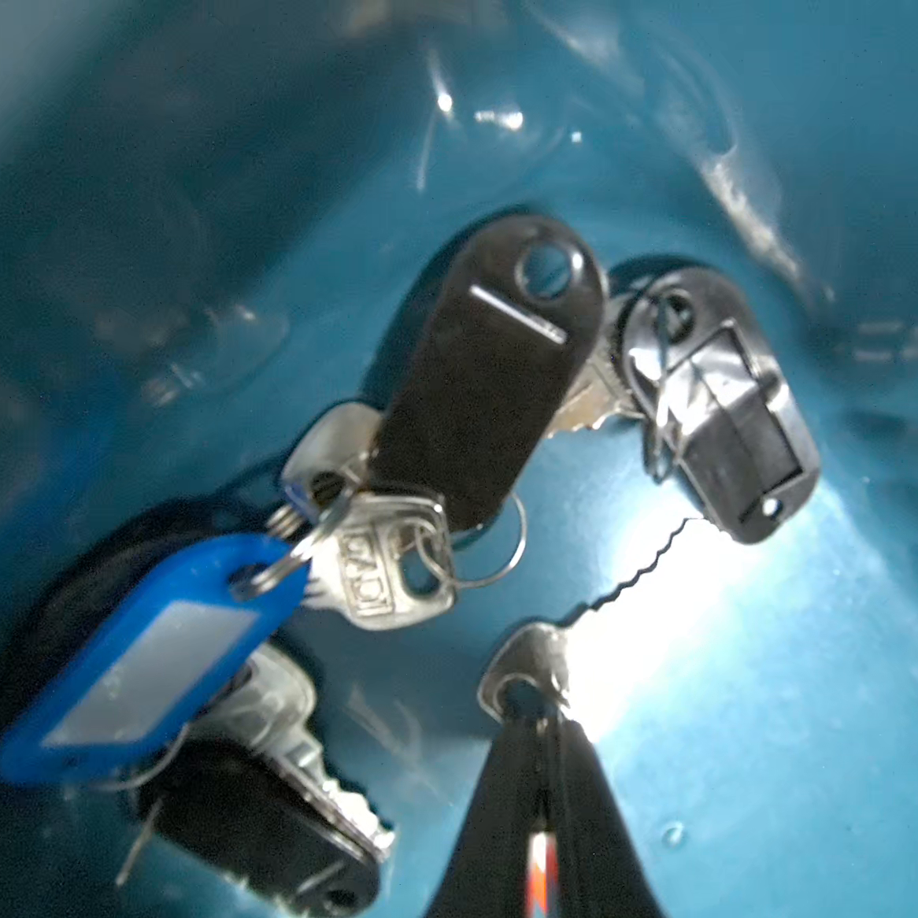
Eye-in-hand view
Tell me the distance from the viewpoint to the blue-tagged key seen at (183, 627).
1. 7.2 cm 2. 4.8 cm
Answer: 1. 7.2 cm
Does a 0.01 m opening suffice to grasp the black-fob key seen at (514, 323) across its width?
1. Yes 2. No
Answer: 2. No
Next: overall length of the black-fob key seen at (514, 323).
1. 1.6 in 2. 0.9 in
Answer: 1. 1.6 in
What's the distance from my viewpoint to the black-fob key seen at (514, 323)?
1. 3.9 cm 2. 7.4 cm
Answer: 2. 7.4 cm
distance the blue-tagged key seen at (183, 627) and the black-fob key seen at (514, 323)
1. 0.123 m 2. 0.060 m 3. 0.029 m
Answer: 2. 0.060 m
